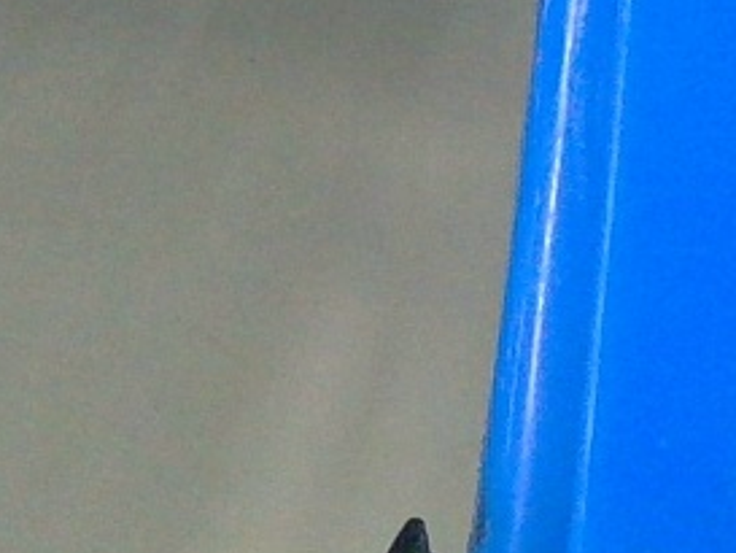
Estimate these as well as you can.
**Question:** Does the spot at (702, 111) sit beyond the 0.09 m mark from the camera?
**Answer:** no

**Question:** Need depth of the spot at (537, 281) from the camera. Tell me briefly.
**Answer:** 0.074 m, roughly.

**Question:** Check whether the distance from the camera to the spot at (710, 430) is below 0.048 m.
**Answer:** no

**Question:** Length of the straight line joining the spot at (637, 316) and the spot at (710, 430)? Tell me briefly.
**Answer:** ~0.008 m

**Question:** distance from camera to the spot at (594, 492)? Tell me briefly.
**Answer:** Its depth is about 0.065 m.

**Question:** Let me check the distance from the spot at (594, 492) to the spot at (510, 497). Tell me briefly.
**Answer:** Estimated: 0.009 m.

**Question:** the spot at (637, 316) further than 0.1 m from cam
**Answer:** no

